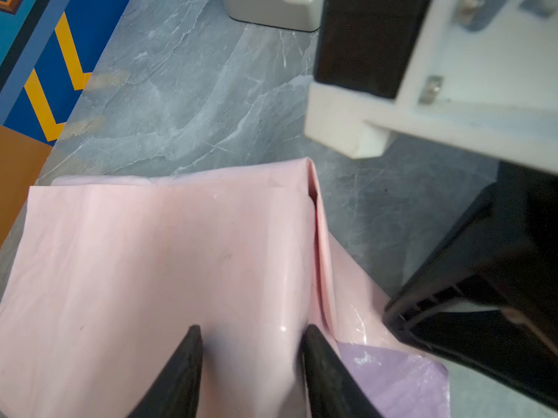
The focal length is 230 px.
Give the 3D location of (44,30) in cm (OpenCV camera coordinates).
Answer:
(-31.0, -22.1, 27.4)

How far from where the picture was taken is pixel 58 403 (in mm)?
111

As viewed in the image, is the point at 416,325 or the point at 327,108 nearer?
the point at 327,108

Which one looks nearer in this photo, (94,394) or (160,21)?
(94,394)

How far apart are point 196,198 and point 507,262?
0.11 metres

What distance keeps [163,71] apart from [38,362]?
0.28 m

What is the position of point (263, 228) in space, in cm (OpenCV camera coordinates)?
(-0.7, 0.7, 9.2)

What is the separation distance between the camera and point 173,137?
0.23 m

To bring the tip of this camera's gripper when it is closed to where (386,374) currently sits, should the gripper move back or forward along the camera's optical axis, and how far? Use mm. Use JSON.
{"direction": "forward", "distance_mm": 44}

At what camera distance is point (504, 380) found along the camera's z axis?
0.10 meters

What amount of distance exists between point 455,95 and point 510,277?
47 mm

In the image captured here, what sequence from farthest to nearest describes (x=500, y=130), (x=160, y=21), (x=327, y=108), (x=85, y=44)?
(x=85, y=44) → (x=160, y=21) → (x=327, y=108) → (x=500, y=130)

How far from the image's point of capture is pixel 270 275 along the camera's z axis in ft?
0.29

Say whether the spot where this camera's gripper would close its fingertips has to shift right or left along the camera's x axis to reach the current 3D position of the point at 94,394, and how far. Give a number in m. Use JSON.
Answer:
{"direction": "left", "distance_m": 0.078}

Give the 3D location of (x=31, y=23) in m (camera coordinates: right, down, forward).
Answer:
(-0.315, -0.222, 0.263)

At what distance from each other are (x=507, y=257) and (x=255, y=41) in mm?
243

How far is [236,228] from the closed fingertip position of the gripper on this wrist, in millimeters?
43

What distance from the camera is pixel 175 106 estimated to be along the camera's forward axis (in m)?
0.24

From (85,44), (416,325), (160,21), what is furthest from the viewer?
(85,44)

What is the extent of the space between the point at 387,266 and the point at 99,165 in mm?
318

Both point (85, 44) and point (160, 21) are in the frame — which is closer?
point (160, 21)

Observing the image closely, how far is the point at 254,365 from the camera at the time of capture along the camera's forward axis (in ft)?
0.27

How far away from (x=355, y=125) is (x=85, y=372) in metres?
0.16

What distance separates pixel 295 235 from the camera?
9.0cm

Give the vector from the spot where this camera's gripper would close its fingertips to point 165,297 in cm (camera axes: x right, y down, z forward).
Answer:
(-4.1, -1.1, 0.9)

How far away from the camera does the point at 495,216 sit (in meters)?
0.08

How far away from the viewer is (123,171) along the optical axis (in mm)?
247
